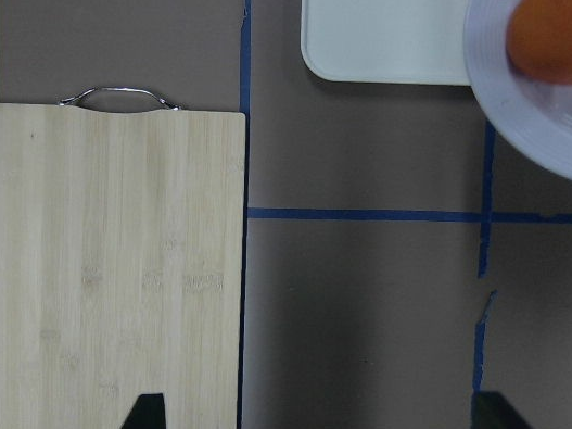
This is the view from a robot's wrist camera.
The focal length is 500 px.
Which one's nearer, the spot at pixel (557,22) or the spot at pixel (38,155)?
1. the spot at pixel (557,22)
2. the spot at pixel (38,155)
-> 1
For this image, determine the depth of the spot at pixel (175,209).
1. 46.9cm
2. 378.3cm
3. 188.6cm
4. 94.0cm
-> 1
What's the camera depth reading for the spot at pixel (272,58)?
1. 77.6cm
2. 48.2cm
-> 2
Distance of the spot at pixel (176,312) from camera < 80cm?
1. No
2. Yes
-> 2
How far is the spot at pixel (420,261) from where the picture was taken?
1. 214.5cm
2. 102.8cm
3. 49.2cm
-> 3
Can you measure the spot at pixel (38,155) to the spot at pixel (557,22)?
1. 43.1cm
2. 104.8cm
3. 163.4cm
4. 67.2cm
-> 1
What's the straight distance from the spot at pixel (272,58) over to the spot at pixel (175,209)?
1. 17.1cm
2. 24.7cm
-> 1
